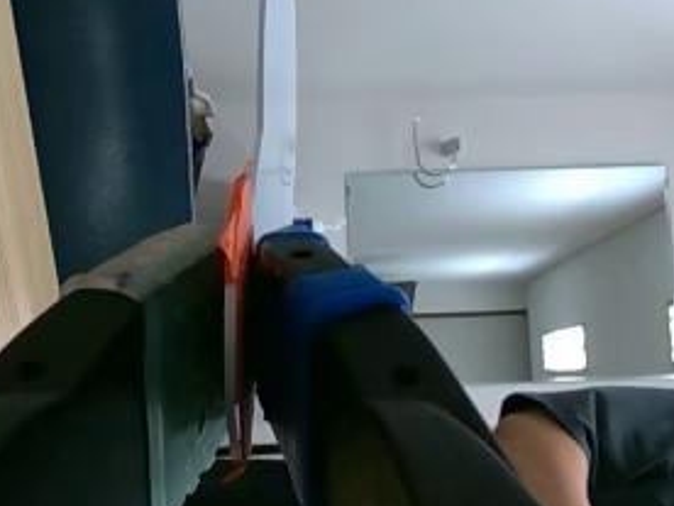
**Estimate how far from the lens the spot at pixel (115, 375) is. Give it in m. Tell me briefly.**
I'd estimate 0.093 meters.

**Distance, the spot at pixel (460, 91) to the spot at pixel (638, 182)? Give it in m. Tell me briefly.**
approx 0.580 meters

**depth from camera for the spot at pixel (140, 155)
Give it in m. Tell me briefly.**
Approximately 0.628 meters.

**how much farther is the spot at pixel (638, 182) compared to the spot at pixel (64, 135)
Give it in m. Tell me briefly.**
2.177 meters more distance.

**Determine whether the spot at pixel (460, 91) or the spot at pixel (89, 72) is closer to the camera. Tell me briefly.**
The spot at pixel (89, 72).

